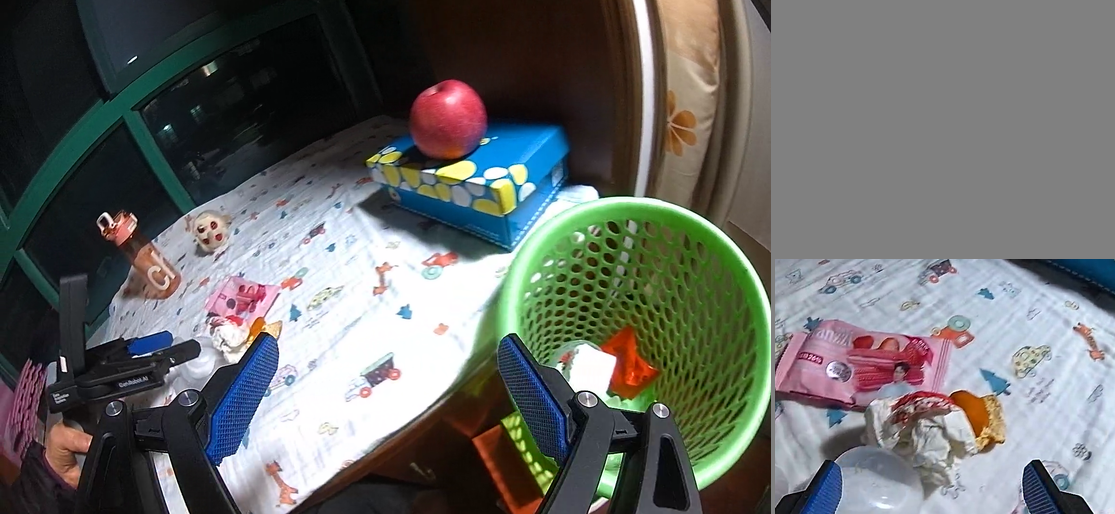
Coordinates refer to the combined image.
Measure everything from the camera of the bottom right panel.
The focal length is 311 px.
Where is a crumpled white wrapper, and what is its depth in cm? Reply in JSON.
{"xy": [926, 431], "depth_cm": 15.5}
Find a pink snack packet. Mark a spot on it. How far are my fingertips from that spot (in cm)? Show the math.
Where the fingertips would meet: at (929, 466), depth ≈ 13.1 cm
Pink snack packet: at (863, 362), depth ≈ 23.8 cm
Ahead = object depth − fingertip depth = 23.8 − 13.1 = 10.7 cm
Right of the fingertips ≈ -5.1 cm
Down from the fingertips ≈ -5.2 cm
Straight-line distance = √(ahead² + right² + down²) = √(10.7² + (-5.1)² + (-5.2)²) = 12.9 cm
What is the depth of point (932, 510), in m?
0.19
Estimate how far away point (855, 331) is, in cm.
24.2
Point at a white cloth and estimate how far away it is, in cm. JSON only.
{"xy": [1031, 325], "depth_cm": 28.9}
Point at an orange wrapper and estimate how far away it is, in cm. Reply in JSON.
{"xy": [984, 418], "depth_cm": 20.1}
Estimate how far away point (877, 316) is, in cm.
28.7
